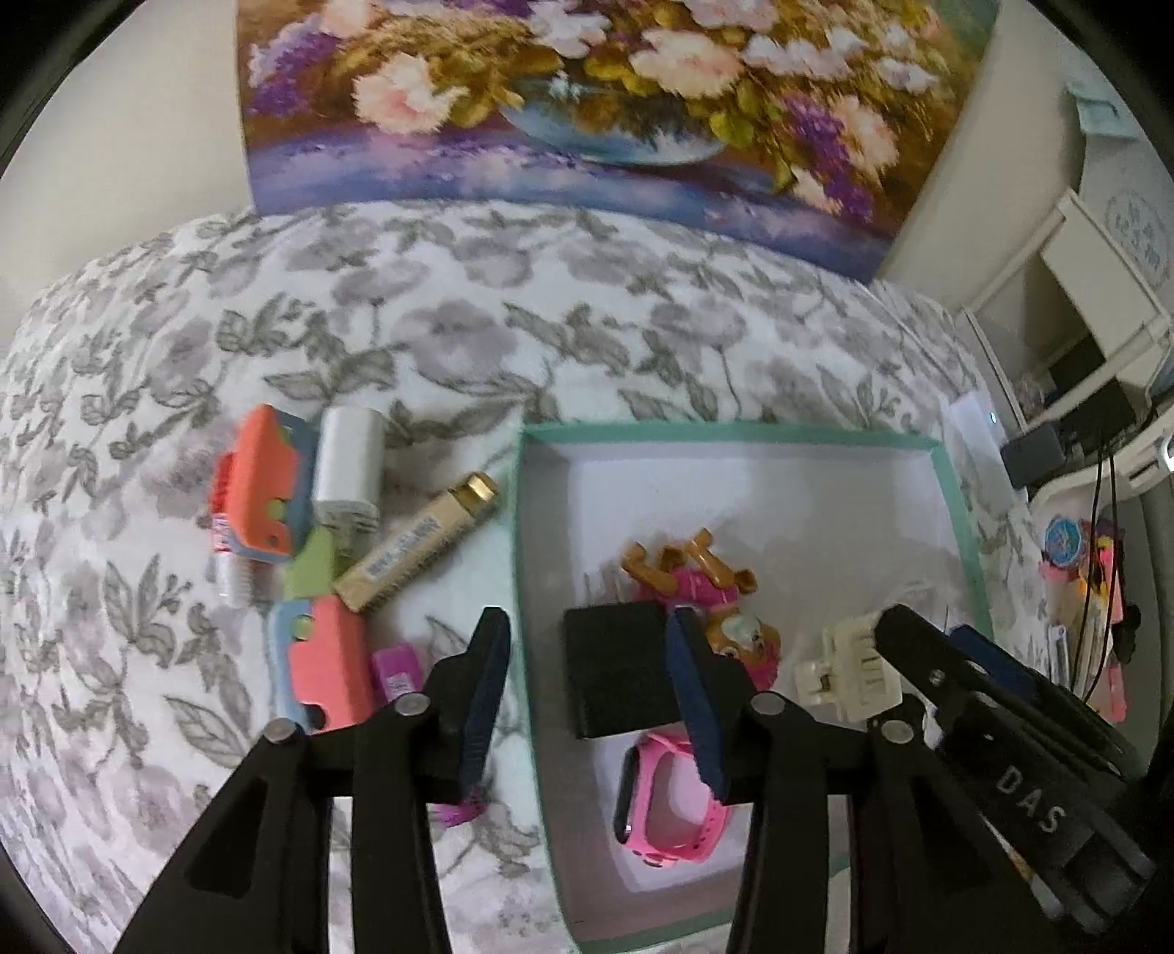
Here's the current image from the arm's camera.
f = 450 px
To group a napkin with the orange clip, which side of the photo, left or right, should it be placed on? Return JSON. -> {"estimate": "left"}
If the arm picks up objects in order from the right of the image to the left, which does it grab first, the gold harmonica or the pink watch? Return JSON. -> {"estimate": "the pink watch"}
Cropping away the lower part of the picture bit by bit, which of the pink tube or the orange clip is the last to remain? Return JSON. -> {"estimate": "the orange clip"}
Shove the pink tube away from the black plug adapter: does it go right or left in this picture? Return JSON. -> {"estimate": "left"}
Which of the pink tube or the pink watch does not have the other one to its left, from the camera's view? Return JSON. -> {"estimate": "the pink tube"}
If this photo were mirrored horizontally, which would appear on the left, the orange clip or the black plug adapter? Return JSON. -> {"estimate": "the black plug adapter"}
